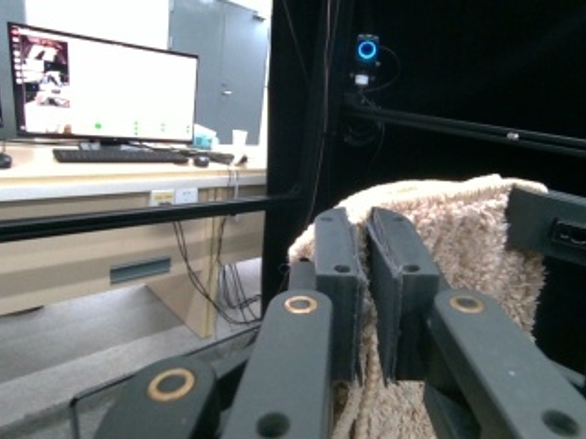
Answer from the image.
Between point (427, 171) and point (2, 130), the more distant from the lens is point (2, 130).
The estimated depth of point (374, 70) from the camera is 1.25 m.
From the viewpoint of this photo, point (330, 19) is 1.17 m away.
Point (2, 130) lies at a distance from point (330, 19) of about 1.15 m.
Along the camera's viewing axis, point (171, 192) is 1.41 m out.
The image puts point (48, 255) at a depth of 1.25 m.
